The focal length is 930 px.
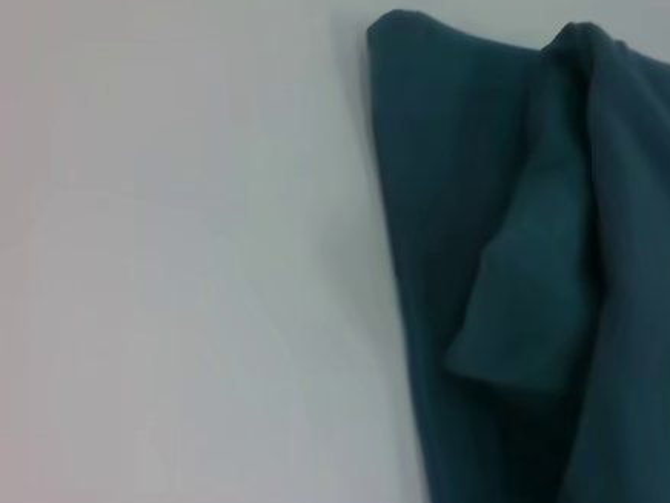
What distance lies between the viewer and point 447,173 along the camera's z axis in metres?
0.28

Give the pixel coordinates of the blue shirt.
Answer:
[669, 271]

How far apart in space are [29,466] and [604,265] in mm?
161

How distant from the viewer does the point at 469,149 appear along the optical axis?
0.29 m

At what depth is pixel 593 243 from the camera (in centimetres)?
27.3

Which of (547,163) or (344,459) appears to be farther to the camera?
(547,163)

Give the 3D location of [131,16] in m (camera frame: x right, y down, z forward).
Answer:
(-0.058, -0.068, 0.275)

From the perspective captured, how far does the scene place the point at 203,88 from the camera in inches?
10.62

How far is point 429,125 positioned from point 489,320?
6.8cm

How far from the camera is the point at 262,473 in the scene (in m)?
0.21

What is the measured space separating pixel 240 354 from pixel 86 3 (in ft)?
0.38

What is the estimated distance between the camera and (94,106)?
0.835 feet

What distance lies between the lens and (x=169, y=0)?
0.929 ft

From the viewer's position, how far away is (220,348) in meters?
0.23

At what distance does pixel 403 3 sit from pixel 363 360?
5.38 inches

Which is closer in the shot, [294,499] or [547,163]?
[294,499]

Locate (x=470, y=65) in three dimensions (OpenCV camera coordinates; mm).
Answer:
(45, -61, 307)
